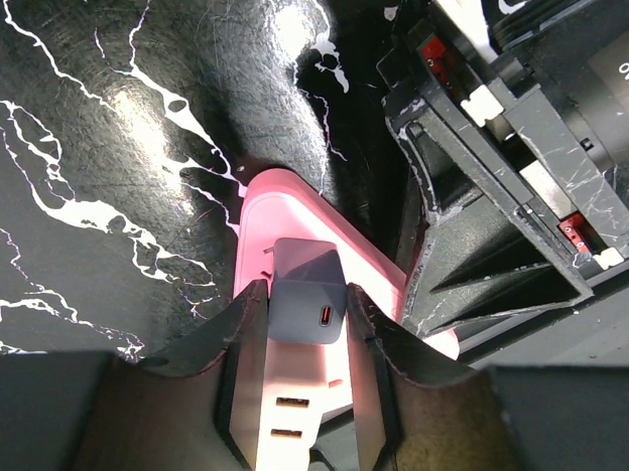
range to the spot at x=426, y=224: 13.5 centimeters
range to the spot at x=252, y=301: 11.8 centimeters
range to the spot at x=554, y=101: 11.1 centimeters
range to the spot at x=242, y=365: 7.1 centimeters
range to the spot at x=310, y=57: 16.7 centimeters
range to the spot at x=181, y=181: 17.8 centimeters
